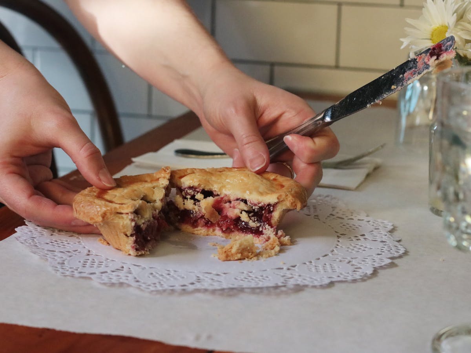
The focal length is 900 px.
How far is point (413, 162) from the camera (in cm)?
93.1
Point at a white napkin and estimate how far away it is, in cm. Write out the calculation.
Pixel: (177, 162)
Opposite edges: (134, 158), (378, 165)
Apparent span = √((378 - 134)² + (165 - 158)²) = 244 px
Actual span ≈ 24.0 cm
Depth = focal length · actual span / apparent span = 900 · 24.0 / 244 = 88.5 cm
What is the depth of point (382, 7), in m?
1.18
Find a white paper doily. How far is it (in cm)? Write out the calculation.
Pixel: (196, 266)
Opposite edges: (18, 240), (402, 249)
Apparent span = √((402 - 18)² + (249 - 240)²) = 384 px
Actual span ≈ 28.8 cm
Depth = focal length · actual span / apparent span = 900 · 28.8 / 384 = 67.5 cm
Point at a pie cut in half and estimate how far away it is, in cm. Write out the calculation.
Pixel: (233, 202)
Opposite edges: (170, 199), (304, 205)
Apparent span = √((304 - 170)² + (205 - 199)²) = 134 px
Actual span ≈ 10.9 cm
Depth = focal length · actual span / apparent span = 900 · 10.9 / 134 = 73.2 cm
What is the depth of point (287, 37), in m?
1.22
